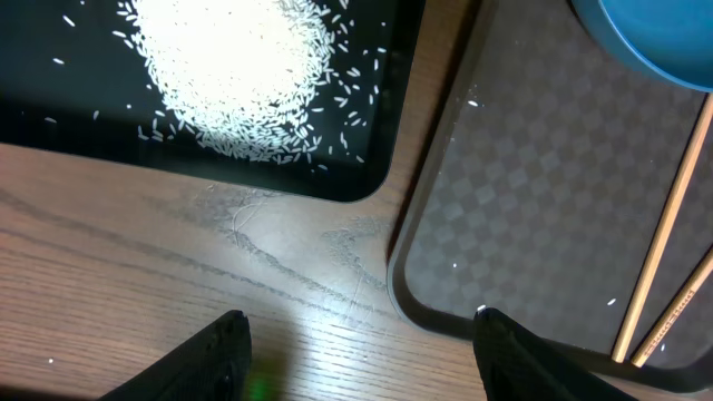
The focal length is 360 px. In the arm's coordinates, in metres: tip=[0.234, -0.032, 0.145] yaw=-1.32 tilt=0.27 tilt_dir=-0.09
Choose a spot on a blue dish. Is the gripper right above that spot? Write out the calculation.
Blue dish: at (654, 32)
Where the gripper would land: (336, 204)
Gap right in the image: about 0.207 m
Gap up in the image: about 0.115 m
Image right, in the arm's axes = (cos(yaw), sin(yaw)) = (cos(-1.32), sin(-1.32)) = (0.248, -0.969)
Image up, in the arm's axes = (-sin(yaw), cos(yaw)) = (0.969, 0.248)
Move = gap right * image right + gap up * image up = 0.207 * (0.248, -0.969) + 0.115 * (0.969, 0.248) = (0.163, -0.172) m
Goal = tip + move = (0.234, -0.032) + (0.163, -0.172) = (0.397, -0.204) m
Distance to move = sqrt(0.163^2 + (-0.172)^2) = 0.237 m
Lined up (within 0.02 m)? 0.237 >= 0.02, so no
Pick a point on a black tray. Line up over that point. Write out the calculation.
Black tray: at (100, 81)
Where the gripper would land: (336, 204)
Gap right in the image: about -0.144 m
Gap up in the image: about 0.078 m
Image right, in the arm's axes = (cos(yaw), sin(yaw)) = (cos(-1.32), sin(-1.32)) = (0.248, -0.969)
Image up, in the arm's axes = (-sin(yaw), cos(yaw)) = (0.969, 0.248)
Move = gap right * image right + gap up * image up = -0.144 * (0.248, -0.969) + 0.078 * (0.969, 0.248) = (0.040, 0.159) m
Goal = tip + move = (0.234, -0.032) + (0.040, 0.159) = (0.274, 0.127) m
Distance to move = sqrt(0.040^2 + 0.159^2) = 0.164 m
Lined up to begin with (within 0.02 m)? 0.164 >= 0.02, so no
